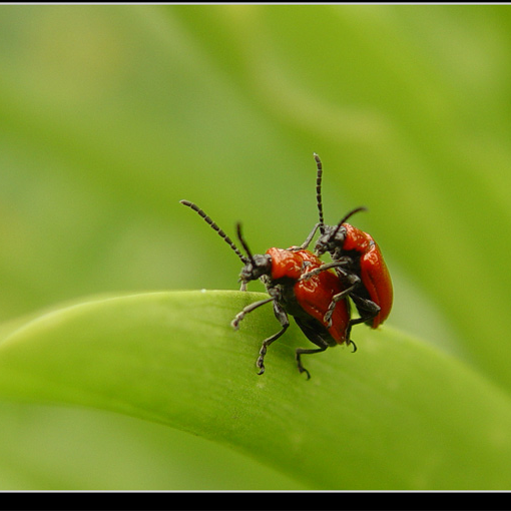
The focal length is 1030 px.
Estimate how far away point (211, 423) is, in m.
0.043
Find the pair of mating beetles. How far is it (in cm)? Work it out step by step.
Position in the image: (318, 281)
Edge pixels: (181, 202), (392, 301)
Span in pixels = √((392 - 181)² + (301 - 202)²) = 233 px
Real span ≈ 1.3 cm
Distance from the camera = focal length · real span / span in pixels = 1030 · 1.3 / 233 = 5.7 cm
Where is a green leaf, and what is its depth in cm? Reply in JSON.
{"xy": [279, 406], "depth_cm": 4.5}
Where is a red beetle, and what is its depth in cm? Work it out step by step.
Position in the image: (293, 293)
Edge pixels: (182, 200), (355, 349)
Span in pixels = √((355 - 182)² + (349 - 200)²) = 228 px
Real span ≈ 1.2 cm
Distance from the camera = focal length · real span / span in pixels = 1030 · 1.2 / 228 = 5.4 cm
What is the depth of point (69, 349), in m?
0.038
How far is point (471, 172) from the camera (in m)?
0.060
